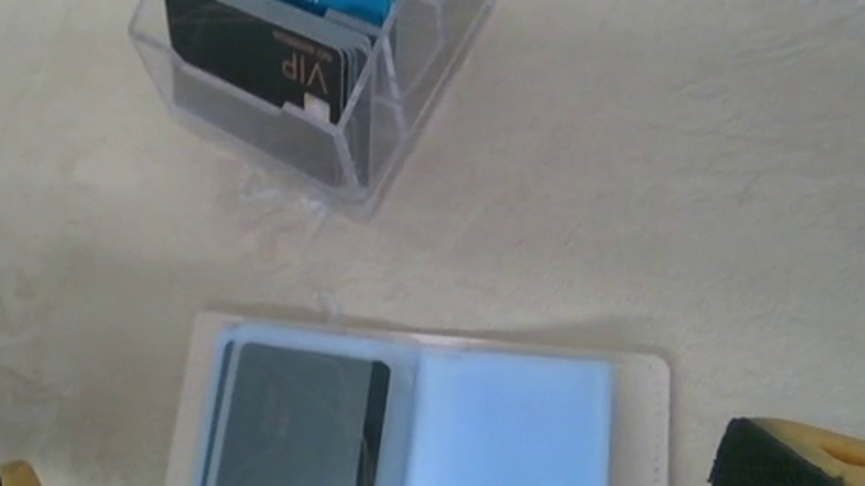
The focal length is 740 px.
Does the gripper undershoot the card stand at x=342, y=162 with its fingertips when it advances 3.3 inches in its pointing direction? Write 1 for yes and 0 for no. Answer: 1
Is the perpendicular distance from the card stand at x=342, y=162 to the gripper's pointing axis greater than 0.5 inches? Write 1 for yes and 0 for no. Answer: 1
